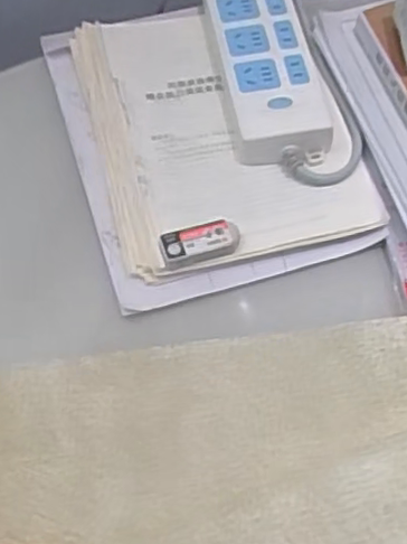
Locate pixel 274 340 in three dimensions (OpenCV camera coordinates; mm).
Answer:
(51, 49, 499)

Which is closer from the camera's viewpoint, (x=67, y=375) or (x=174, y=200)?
(x=67, y=375)

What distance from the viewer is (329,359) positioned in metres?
0.489

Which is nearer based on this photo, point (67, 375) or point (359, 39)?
point (67, 375)

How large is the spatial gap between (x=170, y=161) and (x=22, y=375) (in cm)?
20.9

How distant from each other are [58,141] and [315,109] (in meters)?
0.209

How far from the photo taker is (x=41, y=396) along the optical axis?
0.483 metres

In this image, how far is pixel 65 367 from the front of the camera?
0.495m

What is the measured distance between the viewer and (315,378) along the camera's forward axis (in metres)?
0.483

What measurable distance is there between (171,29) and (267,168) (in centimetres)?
19.2

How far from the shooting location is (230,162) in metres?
0.580

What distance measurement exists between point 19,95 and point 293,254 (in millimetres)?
271

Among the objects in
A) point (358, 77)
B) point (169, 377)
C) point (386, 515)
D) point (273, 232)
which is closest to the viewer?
point (386, 515)

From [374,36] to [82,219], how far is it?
0.935 ft

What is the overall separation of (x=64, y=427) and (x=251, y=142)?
0.260 m

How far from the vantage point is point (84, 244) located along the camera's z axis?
1.990 feet

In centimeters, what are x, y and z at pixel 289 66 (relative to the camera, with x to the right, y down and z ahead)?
(7.1, -16.6, 59.5)

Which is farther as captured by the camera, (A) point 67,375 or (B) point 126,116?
(B) point 126,116

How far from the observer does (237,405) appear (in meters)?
0.475

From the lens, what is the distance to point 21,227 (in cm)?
62.0

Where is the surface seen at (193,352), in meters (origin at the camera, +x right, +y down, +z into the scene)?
(-0.007, 0.057, 0.499)

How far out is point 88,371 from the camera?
0.492 m

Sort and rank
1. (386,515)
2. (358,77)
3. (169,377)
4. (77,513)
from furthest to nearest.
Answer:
(358,77) > (169,377) > (77,513) > (386,515)
